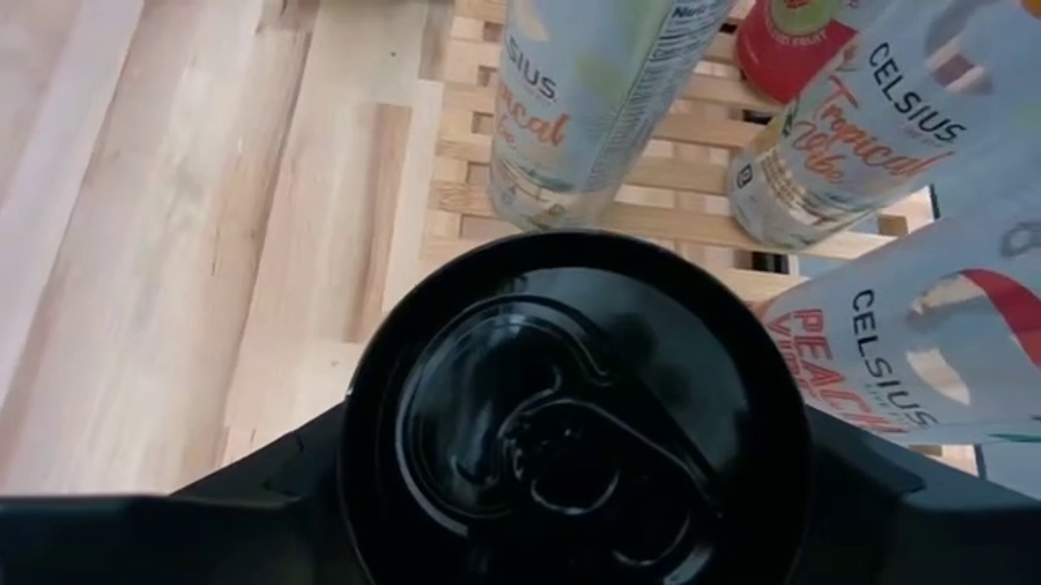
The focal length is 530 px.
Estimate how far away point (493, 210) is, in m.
0.23
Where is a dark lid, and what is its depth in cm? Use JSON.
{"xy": [576, 437], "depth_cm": 7.4}
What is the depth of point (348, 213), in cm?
40.4
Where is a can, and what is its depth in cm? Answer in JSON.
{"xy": [916, 111], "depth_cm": 15.5}
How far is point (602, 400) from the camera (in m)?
0.08
